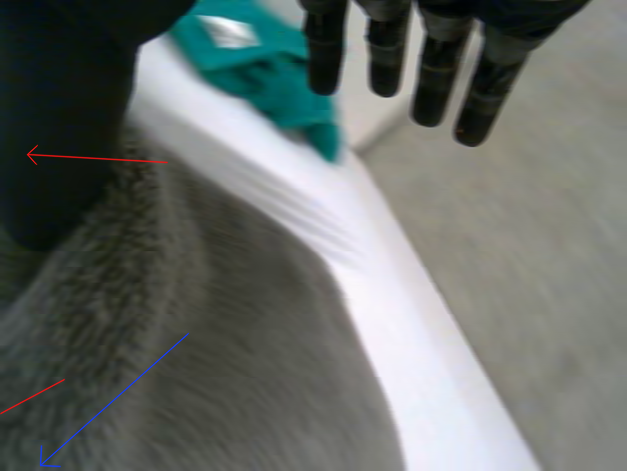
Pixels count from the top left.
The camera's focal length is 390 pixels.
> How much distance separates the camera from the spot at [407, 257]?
26.6 in, roughly.
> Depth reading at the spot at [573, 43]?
About 27.1 in from the camera.
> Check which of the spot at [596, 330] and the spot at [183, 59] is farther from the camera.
I think the spot at [596, 330].
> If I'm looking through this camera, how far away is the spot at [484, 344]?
That's 24.5 in.
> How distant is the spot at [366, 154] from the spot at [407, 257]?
About 13.4 in.
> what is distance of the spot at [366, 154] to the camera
Approximately 36.5 in.
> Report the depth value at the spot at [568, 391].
Somewhere near 21.0 in.
